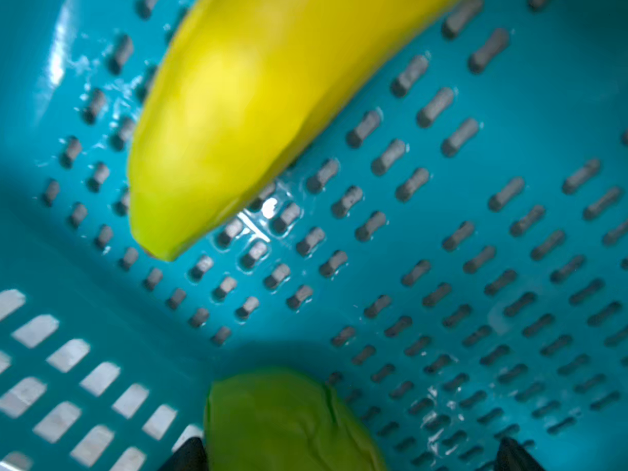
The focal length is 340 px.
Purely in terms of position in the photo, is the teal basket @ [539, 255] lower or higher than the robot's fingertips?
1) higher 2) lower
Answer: 1
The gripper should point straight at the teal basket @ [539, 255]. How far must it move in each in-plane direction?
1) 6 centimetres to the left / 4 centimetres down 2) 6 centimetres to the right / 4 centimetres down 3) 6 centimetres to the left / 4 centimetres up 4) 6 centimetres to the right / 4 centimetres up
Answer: 4
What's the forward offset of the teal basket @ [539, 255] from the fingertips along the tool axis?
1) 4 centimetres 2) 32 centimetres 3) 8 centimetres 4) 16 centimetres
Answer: 1
